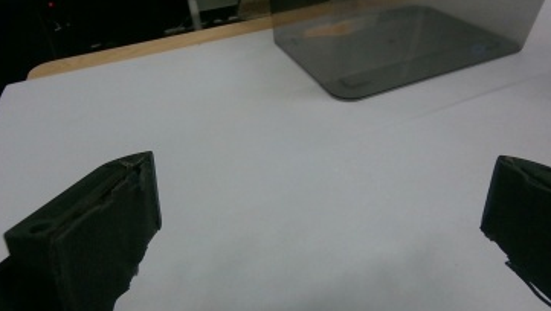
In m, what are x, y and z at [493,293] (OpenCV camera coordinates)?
(0.103, 0.065, 0.151)

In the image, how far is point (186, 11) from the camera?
156.1cm

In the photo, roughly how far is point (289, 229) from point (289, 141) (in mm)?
79

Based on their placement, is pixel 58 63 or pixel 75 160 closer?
pixel 75 160

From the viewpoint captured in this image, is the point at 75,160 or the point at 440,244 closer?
the point at 440,244

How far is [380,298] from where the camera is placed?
15.5 centimetres

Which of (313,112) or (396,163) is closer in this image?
(396,163)

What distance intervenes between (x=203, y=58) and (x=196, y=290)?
10.33 inches

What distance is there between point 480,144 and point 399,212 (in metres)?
0.09

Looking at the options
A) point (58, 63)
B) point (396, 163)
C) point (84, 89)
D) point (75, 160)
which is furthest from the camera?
point (58, 63)

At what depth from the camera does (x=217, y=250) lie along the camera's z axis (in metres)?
0.18

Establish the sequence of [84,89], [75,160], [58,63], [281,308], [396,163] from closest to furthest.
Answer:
[281,308] < [396,163] < [75,160] < [84,89] < [58,63]

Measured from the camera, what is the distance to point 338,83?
10.67 inches

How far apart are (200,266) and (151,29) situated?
1588mm

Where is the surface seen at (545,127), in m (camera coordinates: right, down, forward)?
(0.201, -0.021, 0.236)

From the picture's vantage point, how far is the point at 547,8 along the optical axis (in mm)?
403

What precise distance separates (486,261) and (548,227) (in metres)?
0.12

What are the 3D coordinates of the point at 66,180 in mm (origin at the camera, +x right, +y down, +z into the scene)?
(-144, 17, 232)

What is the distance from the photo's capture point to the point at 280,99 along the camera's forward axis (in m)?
0.29

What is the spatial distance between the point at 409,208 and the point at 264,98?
157mm

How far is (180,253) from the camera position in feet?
0.60

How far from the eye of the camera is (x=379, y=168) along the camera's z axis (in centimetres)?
21.8

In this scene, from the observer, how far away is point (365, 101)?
0.28 m
